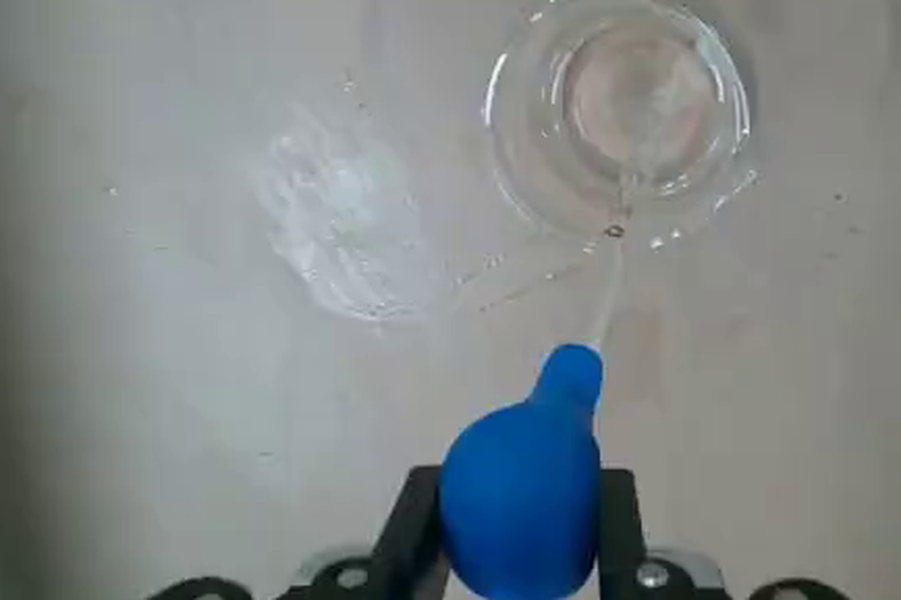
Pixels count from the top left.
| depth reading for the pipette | 13 cm |
